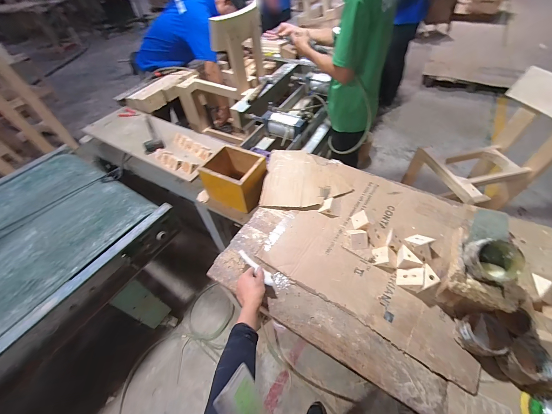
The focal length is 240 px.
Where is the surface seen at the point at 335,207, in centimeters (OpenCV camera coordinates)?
(20.6, 0.3, 81.9)

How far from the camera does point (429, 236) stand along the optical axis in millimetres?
720

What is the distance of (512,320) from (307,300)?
1.503 ft

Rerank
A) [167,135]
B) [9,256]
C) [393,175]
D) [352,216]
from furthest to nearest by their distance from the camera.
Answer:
[393,175], [167,135], [9,256], [352,216]

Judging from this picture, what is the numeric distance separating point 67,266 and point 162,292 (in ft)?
2.16

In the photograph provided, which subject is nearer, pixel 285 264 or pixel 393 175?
pixel 285 264

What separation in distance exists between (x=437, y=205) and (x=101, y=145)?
5.319 ft

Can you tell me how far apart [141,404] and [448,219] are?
157.6cm

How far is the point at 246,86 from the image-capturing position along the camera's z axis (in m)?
1.37

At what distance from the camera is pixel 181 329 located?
132.4 cm

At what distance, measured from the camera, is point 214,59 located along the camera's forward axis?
1462 mm

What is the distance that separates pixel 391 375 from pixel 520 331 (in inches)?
11.68

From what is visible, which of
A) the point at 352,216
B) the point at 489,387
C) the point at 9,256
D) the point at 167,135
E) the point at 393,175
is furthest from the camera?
the point at 393,175

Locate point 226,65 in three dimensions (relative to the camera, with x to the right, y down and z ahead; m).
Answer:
(-0.344, -0.982, 1.635)

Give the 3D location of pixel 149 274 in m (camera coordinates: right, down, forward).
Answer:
(-0.797, 0.423, 1.486)

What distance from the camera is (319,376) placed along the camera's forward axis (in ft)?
3.84

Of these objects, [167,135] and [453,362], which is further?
[167,135]

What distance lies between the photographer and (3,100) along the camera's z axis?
187.5cm

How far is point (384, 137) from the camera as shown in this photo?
7.350ft

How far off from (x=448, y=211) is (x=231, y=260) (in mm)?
733

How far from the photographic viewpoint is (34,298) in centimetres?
78.7

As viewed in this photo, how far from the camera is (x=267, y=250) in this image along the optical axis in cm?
74.5

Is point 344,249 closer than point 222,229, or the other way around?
point 344,249
